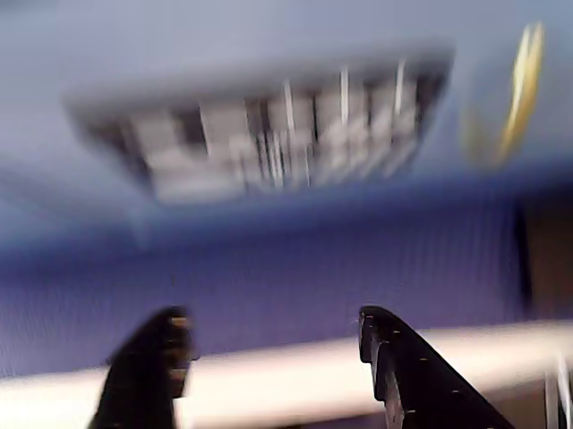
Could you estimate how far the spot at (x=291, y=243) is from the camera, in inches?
22.6 in
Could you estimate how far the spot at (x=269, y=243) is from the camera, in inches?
22.6 in
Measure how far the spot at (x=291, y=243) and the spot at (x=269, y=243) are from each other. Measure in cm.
2.2 cm
